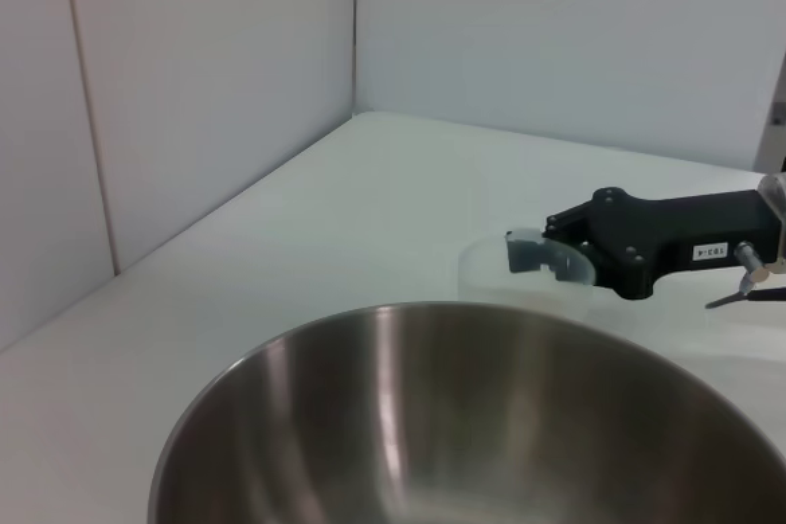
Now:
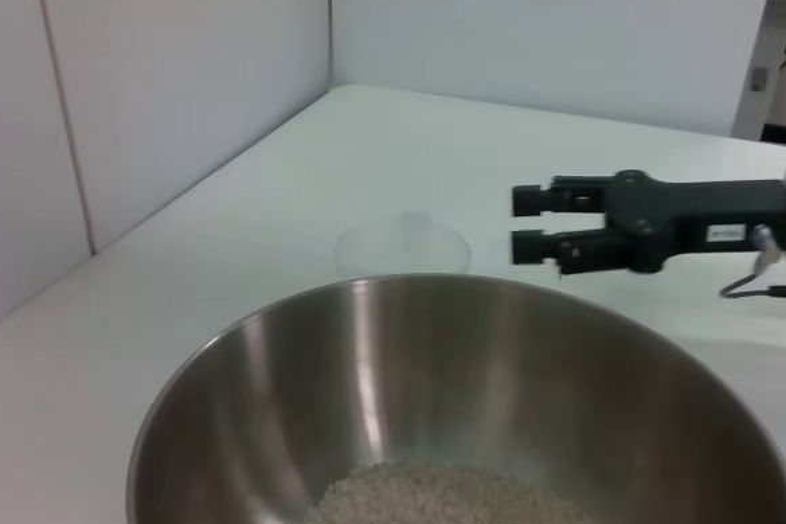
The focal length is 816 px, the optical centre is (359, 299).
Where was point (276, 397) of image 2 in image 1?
[297, 420]
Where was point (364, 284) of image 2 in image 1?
[387, 310]
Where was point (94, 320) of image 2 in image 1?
[116, 339]
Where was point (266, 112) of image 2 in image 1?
[290, 137]
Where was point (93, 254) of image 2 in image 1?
[116, 274]
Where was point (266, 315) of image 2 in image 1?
[289, 339]
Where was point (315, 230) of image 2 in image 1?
[336, 255]
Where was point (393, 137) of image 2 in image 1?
[414, 165]
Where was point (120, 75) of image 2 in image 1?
[149, 99]
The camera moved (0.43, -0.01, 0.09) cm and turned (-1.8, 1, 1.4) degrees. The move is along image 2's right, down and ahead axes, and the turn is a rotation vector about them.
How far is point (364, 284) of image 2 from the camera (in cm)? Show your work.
Same point in image 1: (387, 310)
Lens distortion: small
With the camera's turn undone = (387, 310) rotated by (1.8, -1, -1.4) degrees = (373, 284)
Disparity in x = 373 - 364 = 9 px, too small to triangulate
Estimated depth: about 36.7 cm
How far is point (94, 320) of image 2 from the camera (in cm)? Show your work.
Same point in image 1: (116, 339)
Lens distortion: small
With the camera's turn undone = (116, 339) rotated by (1.8, -1, -1.4) degrees = (101, 320)
Disparity in x = 101 - 94 = 7 px, too small to triangulate
Estimated depth: about 49.8 cm
